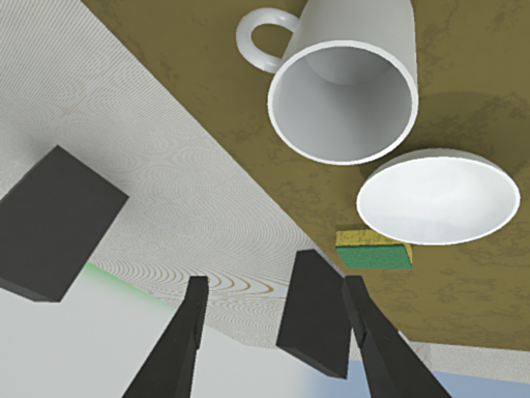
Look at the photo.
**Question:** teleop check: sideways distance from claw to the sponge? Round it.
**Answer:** Right 15 cm.

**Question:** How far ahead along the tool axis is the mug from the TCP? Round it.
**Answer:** 19 cm.

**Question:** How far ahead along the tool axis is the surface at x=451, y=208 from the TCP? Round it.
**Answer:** 19 cm.

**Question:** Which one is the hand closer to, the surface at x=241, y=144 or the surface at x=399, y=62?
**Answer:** The surface at x=399, y=62.

